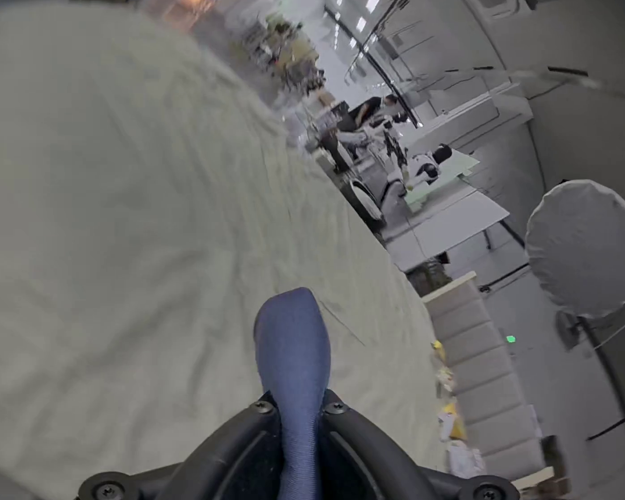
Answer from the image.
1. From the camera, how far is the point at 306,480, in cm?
roughly 6.3 cm
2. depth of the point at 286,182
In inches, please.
roughly 24.2 in
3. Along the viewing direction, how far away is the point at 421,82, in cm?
roughly 618.6 cm
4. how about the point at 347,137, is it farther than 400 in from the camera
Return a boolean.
false
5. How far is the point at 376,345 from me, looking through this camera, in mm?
roughly 559 mm
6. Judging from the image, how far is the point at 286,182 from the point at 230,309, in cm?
roughly 41.8 cm
